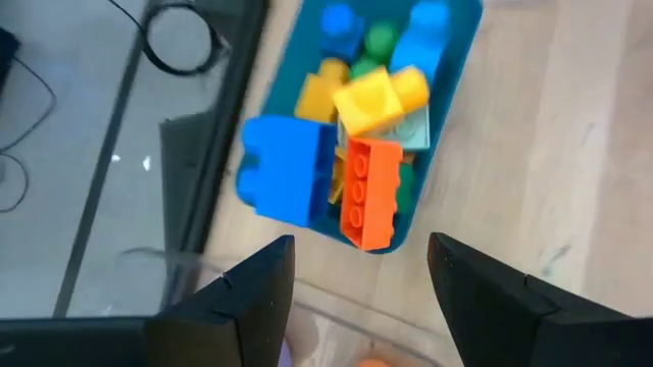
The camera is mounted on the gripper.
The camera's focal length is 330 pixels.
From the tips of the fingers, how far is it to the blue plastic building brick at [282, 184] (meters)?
0.103 meters
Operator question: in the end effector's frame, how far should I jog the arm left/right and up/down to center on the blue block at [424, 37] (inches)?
Right by 2.1 inches / up by 2.9 inches
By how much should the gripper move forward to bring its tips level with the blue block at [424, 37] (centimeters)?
14.7 centimeters
